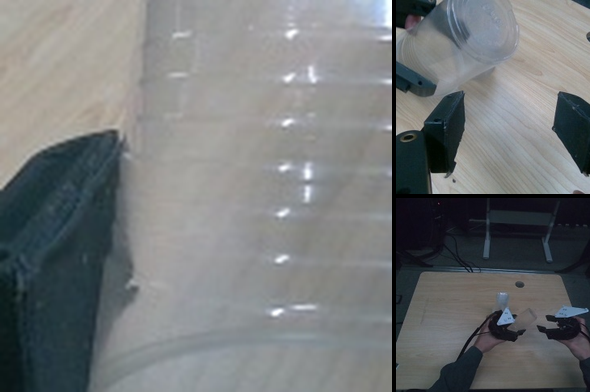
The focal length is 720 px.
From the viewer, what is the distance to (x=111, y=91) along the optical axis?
315mm

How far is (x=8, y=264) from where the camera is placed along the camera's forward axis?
7.4 centimetres

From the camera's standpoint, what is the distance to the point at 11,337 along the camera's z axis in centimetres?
7.4

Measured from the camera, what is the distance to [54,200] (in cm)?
8.6

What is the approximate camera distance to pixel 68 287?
0.274ft

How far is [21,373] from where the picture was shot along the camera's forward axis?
0.07 metres

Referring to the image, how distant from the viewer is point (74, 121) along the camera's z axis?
0.30m

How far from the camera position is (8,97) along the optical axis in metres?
0.32
